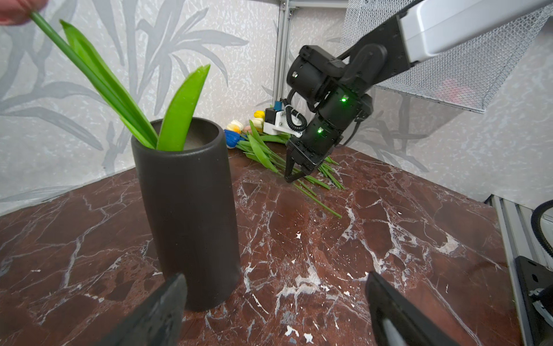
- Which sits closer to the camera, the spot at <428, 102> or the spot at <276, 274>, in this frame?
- the spot at <276, 274>
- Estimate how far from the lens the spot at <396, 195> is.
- around 48.2 centimetres
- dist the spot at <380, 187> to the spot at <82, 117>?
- around 68.5 centimetres
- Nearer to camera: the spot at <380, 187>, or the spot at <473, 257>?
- the spot at <473, 257>
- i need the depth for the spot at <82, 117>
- around 39.5 centimetres
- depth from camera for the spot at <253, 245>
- around 33.4 centimetres
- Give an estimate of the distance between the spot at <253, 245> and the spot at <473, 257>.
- around 40.1 centimetres
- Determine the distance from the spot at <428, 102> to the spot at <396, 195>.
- around 26.8 centimetres
